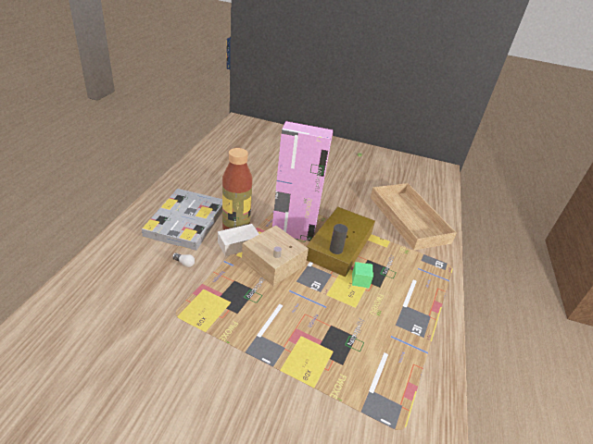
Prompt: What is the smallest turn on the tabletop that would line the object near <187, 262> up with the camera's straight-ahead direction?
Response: 74°

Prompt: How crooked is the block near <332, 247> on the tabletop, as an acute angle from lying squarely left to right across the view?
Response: 63°

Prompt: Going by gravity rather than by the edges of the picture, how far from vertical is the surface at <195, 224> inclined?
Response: 90°

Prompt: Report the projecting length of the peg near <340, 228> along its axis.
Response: 2 in

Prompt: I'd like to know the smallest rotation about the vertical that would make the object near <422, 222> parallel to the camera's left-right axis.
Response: 70°

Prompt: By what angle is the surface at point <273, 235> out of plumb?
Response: 90°

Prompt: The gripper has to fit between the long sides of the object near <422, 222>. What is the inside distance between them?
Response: 3 in

